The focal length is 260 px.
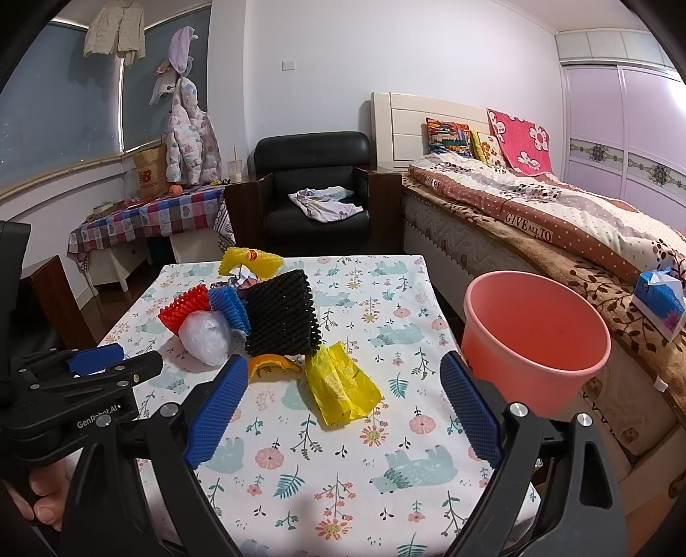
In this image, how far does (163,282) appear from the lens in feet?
1.402

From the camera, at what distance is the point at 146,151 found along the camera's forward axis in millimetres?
1195

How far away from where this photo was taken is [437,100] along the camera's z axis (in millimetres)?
1567

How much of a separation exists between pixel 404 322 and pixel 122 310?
1680 mm

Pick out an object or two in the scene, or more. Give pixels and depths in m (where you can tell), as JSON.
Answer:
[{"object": "pink bin", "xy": [535, 329], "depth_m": 0.353}, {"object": "yellow plastic bag", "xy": [343, 389], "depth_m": 0.210}, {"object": "orange peel", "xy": [273, 363], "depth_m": 0.242}, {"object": "crumpled white plastic bag", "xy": [206, 336], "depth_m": 0.249}, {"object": "tissue box", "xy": [658, 303]}, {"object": "bed", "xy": [578, 223]}]

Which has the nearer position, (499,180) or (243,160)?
(499,180)

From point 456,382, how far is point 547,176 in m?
2.319

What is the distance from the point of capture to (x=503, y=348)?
219 mm

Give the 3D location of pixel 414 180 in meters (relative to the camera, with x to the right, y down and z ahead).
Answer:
(0.392, -0.574, 1.370)

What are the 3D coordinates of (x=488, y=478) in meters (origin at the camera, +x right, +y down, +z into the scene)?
(0.110, 0.151, 0.138)

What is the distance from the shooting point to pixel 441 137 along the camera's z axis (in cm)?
159.3

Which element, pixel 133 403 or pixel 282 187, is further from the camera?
pixel 282 187

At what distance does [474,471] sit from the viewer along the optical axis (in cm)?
14.8

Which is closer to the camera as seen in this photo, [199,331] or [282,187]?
[199,331]

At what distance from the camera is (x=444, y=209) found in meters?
0.946

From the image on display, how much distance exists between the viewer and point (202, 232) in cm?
130.1

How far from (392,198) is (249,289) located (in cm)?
116.3

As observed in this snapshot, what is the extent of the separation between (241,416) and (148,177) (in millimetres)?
1791
